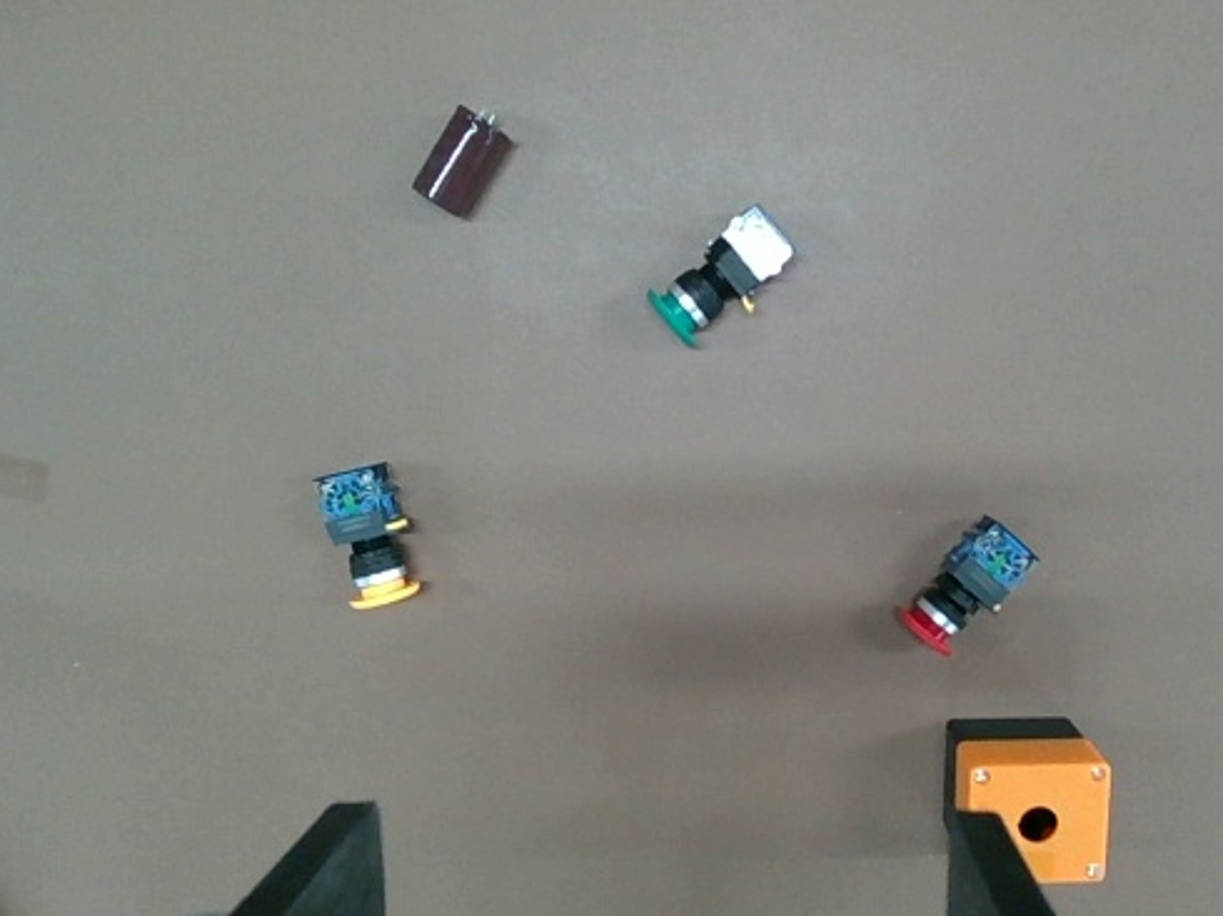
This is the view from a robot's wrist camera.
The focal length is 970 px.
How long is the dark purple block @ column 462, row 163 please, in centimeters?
I make the dark purple block @ column 462, row 163 about 5.2 cm.
